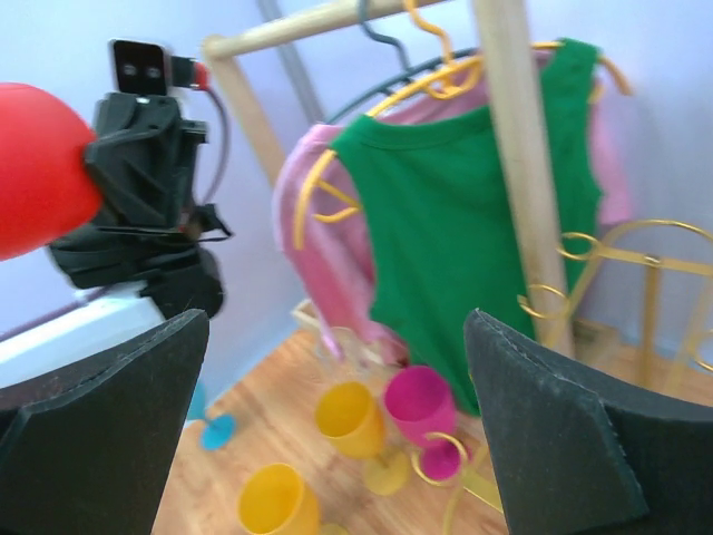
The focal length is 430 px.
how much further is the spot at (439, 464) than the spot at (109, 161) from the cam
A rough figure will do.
~15 inches
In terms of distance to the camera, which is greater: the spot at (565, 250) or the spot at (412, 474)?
the spot at (412, 474)
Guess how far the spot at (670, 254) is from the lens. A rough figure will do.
~22 inches
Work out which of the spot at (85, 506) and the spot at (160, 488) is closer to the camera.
the spot at (85, 506)
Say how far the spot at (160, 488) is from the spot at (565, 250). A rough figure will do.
~20 inches
